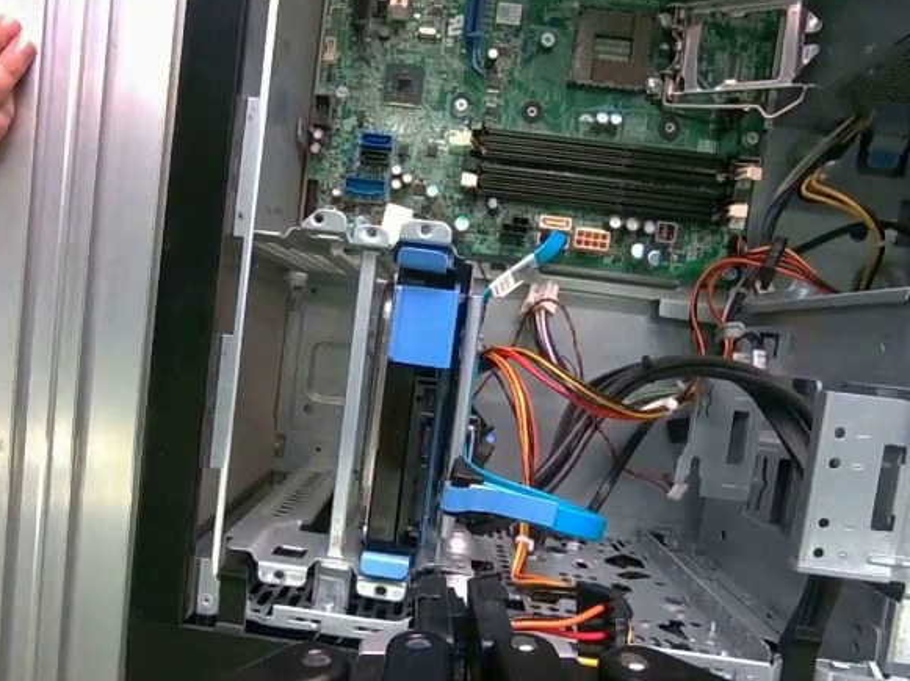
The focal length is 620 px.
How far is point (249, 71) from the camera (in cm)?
19.8
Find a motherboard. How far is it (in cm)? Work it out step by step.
Location: (505, 116)
Endpoints: (313, 103), (759, 145)
Apparent size = sqrt((759 - 313)**2 + (145 - 103)**2) = 448 px
Real size ~ 24.6 cm
Distance = focal length * real size / apparent size = 620 * 24.6 / 448 = 34.0 cm
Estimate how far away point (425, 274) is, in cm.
21.4
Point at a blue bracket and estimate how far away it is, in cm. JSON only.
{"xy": [525, 504], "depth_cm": 19.0}
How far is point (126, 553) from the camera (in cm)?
39.0
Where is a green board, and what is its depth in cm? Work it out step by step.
Location: (357, 66)
Endpoints: (330, 104), (758, 145)
Apparent size = sqrt((758 - 330)**2 + (145 - 104)**2) = 430 px
Real size ~ 23.7 cm
Distance = focal length * real size / apparent size = 620 * 23.7 / 430 = 34.2 cm
